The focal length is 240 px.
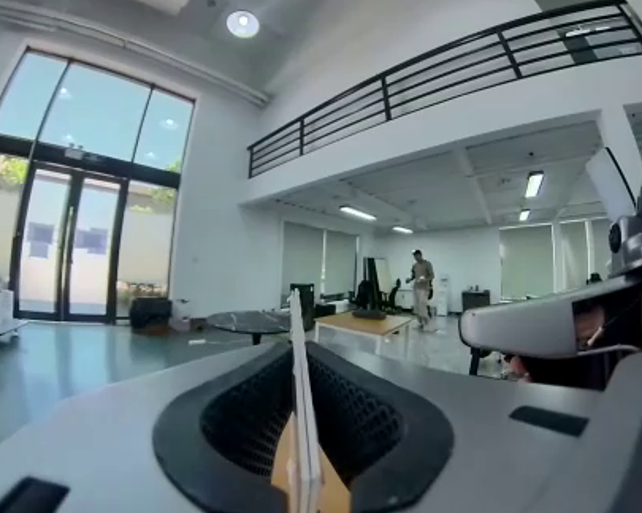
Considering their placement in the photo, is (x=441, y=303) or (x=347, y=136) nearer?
(x=347, y=136)

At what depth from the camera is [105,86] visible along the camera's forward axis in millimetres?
2440

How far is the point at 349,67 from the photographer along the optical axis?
9.597 ft

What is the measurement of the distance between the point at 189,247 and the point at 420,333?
476.4cm

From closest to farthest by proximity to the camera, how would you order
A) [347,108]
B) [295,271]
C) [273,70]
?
[347,108]
[273,70]
[295,271]

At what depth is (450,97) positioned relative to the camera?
204.8 cm

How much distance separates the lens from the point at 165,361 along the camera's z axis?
2.213m

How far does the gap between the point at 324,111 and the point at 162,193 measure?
298.1cm

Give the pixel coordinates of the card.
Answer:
(298,436)

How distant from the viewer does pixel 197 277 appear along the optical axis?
3.733m

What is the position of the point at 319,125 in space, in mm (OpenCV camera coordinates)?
(8, -1929, 3235)

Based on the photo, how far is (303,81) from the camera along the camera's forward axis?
3.551 meters

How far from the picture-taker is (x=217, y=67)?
348.1 centimetres

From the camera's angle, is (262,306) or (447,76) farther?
(262,306)

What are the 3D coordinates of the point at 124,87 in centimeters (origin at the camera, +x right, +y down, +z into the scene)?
(-332.2, -285.0, 269.1)

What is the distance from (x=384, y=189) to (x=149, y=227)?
3974mm

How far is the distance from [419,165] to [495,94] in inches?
53.42

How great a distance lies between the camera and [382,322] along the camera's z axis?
3073 millimetres
